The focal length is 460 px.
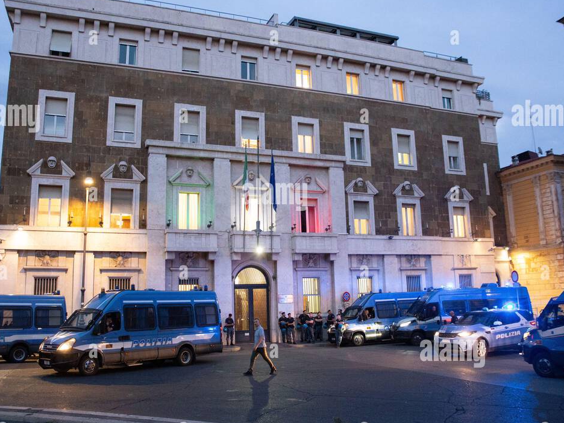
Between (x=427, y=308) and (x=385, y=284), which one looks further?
(x=385, y=284)

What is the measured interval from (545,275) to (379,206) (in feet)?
46.8

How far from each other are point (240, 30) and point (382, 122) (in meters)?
10.8

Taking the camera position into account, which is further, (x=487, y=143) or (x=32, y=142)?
(x=487, y=143)

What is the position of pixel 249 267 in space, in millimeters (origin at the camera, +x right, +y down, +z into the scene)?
(-1839, 3222, 26230)

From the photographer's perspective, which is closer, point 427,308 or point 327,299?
point 427,308

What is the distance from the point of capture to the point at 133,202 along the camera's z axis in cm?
2435

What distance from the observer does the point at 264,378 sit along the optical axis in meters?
12.9

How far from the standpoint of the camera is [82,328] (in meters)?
14.4

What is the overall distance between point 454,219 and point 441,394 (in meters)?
23.5

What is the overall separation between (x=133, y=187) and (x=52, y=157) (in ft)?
13.8

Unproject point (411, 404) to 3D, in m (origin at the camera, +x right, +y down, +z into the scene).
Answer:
(2.56, 3.82, 9.09)

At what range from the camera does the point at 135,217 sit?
24117 mm

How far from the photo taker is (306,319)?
995 inches

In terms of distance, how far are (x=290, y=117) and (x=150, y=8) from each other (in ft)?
33.3

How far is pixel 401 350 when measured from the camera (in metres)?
20.0

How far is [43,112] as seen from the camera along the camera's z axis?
2387 centimetres

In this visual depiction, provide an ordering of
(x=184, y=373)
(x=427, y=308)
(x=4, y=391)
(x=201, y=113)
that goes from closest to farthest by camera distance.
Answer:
(x=4, y=391) < (x=184, y=373) < (x=427, y=308) < (x=201, y=113)

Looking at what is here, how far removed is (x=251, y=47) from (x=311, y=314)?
1662 cm

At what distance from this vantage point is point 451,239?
101 ft

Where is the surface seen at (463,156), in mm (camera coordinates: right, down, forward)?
(12892, -3901, 33033)

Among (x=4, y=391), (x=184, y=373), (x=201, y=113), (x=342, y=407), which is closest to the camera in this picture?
(x=342, y=407)

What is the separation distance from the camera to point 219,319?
1830 centimetres
